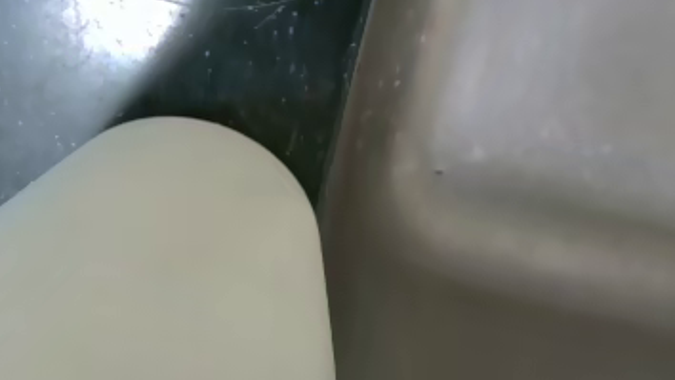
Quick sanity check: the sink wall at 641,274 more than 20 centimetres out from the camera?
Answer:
Yes
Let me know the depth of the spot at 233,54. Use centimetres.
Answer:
12.8 centimetres
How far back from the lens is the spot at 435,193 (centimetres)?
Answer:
34.6 centimetres
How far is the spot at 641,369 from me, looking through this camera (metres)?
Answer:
0.331 metres
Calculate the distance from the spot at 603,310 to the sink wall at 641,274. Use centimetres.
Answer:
3.0 centimetres
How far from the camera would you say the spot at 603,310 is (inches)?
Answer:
13.9 inches
